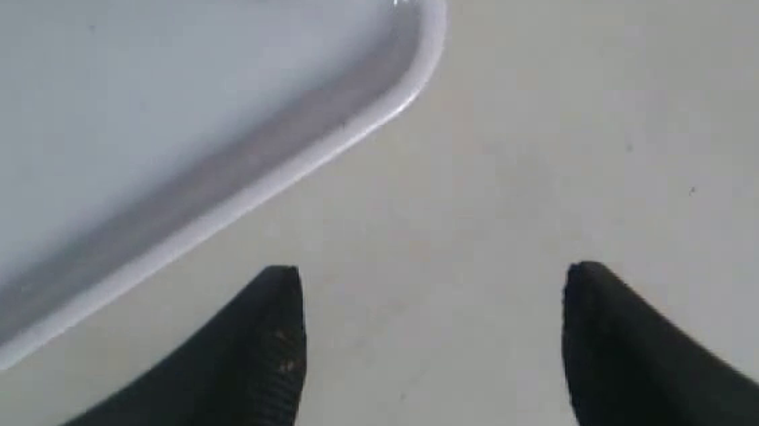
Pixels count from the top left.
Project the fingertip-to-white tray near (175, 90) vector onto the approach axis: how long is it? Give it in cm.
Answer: 7.9 centimeters more.
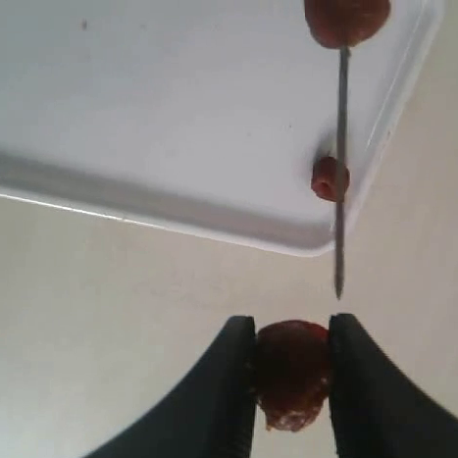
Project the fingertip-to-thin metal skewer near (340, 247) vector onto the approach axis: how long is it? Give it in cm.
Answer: 21.1 centimeters more.
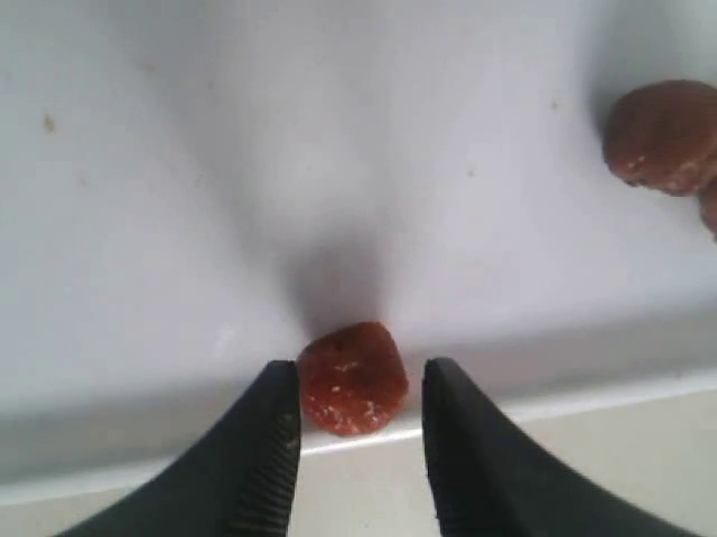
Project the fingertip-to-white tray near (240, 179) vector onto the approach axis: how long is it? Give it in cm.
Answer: 2.9 centimeters more.
